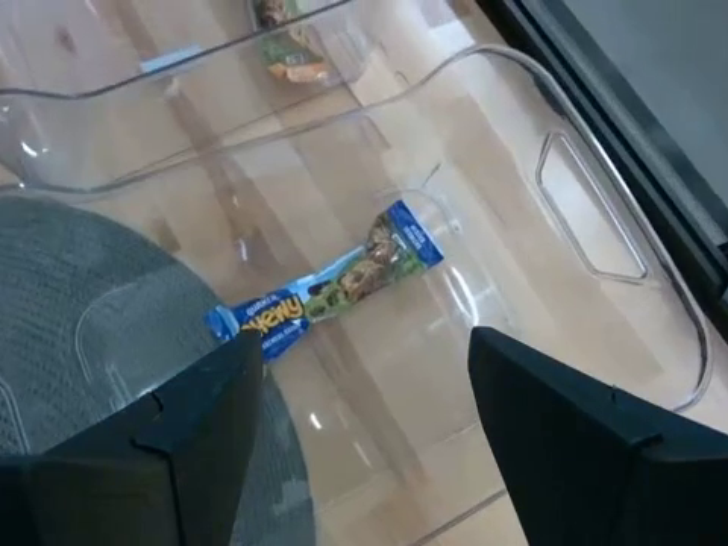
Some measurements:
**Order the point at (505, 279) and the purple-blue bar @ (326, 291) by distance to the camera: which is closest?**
When the point at (505, 279) and the purple-blue bar @ (326, 291) are compared by distance to the camera, the closer is the purple-blue bar @ (326, 291).

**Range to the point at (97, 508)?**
Seen from the camera, the point at (97, 508) lies at a depth of 39 millimetres.

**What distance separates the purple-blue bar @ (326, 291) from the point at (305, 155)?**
The direct distance between the purple-blue bar @ (326, 291) and the point at (305, 155) works out to 98 millimetres.

